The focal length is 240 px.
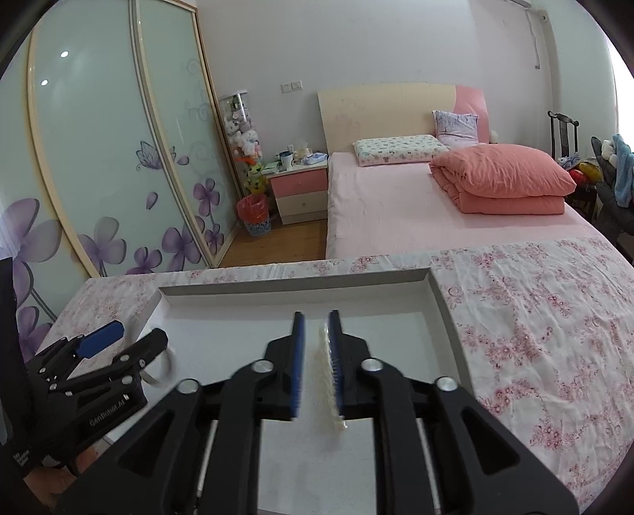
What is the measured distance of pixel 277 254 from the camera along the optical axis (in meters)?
1.69

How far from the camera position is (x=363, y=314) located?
0.753 ft

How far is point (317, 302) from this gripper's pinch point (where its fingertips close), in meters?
0.12

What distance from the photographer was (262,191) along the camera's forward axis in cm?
198.1

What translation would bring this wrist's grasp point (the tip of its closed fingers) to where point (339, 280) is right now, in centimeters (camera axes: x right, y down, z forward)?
(2.1, -1.4, 11.0)

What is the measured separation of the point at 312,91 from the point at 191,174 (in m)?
1.16

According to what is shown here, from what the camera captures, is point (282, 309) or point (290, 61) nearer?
point (282, 309)

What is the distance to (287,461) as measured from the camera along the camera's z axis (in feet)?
0.42

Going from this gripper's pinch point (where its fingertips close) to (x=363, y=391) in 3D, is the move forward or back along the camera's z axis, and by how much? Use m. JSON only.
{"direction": "back", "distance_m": 0.060}

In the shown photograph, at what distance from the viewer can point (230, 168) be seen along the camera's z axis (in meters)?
2.02

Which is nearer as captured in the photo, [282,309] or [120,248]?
[282,309]

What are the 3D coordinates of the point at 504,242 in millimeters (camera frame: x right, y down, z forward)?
(699, -56, 711)

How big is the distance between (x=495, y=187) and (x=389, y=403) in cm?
104.8

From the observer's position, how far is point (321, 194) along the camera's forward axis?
1830mm

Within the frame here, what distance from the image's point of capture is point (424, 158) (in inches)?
56.39

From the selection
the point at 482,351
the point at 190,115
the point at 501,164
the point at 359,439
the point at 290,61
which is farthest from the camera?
the point at 290,61

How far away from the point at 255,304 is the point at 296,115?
6.492 ft

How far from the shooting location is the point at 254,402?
6.1cm

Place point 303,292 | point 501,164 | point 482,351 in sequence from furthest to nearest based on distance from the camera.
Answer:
point 501,164, point 303,292, point 482,351

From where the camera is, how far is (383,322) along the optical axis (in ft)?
0.71

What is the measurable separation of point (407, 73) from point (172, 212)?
6.728 feet

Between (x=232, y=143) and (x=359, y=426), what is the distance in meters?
2.08

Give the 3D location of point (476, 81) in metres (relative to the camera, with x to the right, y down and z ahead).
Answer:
(1.428, -1.572, 1.384)

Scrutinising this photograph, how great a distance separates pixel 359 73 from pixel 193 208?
1.65 metres

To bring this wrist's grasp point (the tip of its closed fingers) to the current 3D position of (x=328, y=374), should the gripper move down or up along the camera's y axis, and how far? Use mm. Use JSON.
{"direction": "down", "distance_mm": 59}

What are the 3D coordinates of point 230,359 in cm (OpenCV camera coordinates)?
(-8.3, 9.8, 21.1)
